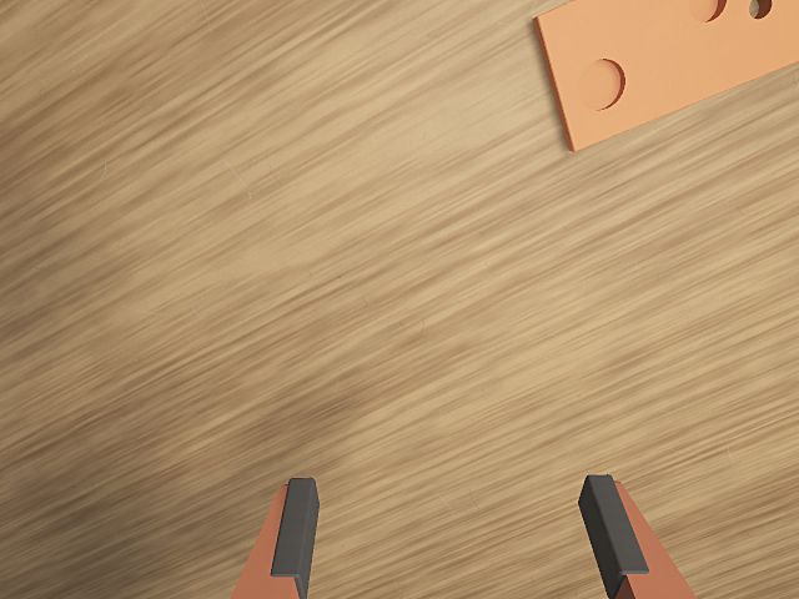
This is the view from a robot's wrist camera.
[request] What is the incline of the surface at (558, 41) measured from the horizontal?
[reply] Approximately 0°.
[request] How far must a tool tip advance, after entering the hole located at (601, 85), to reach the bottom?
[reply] Approximately 0.6 cm.
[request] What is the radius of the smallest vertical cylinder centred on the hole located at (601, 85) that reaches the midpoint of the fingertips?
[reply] Approximately 12.9 cm.
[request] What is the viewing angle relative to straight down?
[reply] Approximately 21°.
